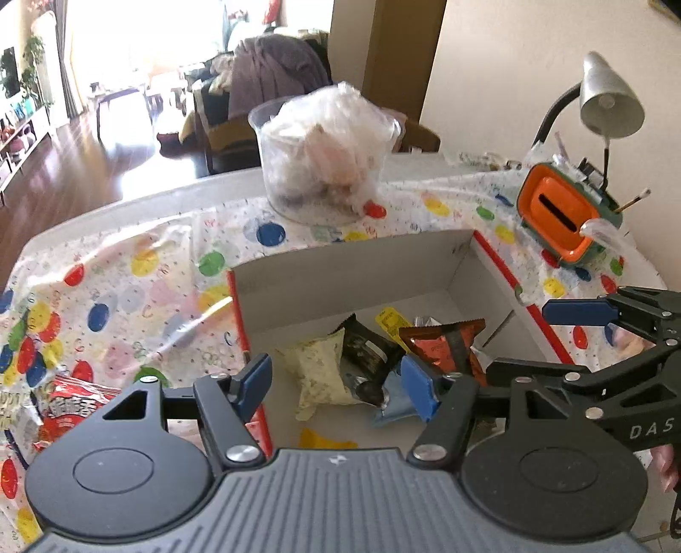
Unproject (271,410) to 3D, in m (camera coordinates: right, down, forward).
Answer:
(-0.065, 0.125, 0.294)

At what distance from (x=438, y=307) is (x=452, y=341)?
131mm

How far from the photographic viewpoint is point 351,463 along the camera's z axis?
2.27 inches

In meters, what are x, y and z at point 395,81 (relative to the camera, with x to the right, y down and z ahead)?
(0.441, -1.528, 2.029)

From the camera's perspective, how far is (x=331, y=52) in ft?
5.485

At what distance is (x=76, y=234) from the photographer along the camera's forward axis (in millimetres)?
426

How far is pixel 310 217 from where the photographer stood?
19.37 inches

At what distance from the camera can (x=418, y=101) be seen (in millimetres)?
2259

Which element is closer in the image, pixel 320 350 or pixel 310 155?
pixel 320 350

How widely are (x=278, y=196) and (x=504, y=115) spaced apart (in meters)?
0.826

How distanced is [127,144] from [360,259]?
3.066 m

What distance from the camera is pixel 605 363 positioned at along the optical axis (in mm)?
361

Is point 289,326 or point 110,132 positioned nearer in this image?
point 289,326

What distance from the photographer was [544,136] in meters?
0.582

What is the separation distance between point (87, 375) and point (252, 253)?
28.1 cm

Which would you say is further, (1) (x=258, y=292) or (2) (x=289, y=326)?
(2) (x=289, y=326)

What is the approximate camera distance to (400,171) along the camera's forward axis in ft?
2.092

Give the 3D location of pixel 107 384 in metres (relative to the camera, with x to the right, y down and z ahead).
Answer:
(-0.261, 0.115, 0.280)

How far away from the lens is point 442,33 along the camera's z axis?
88.1cm

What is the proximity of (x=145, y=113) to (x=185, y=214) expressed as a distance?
344.1cm

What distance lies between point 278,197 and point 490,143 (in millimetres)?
824

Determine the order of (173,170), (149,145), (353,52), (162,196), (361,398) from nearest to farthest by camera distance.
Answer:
(361,398) < (162,196) < (353,52) < (173,170) < (149,145)

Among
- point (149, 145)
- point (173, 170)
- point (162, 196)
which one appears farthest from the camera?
point (149, 145)
